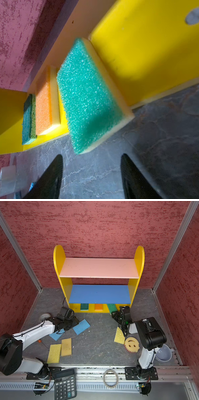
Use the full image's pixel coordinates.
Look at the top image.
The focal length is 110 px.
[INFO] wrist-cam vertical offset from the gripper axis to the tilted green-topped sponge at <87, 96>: 4 cm up
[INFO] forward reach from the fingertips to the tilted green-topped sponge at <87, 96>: 4 cm
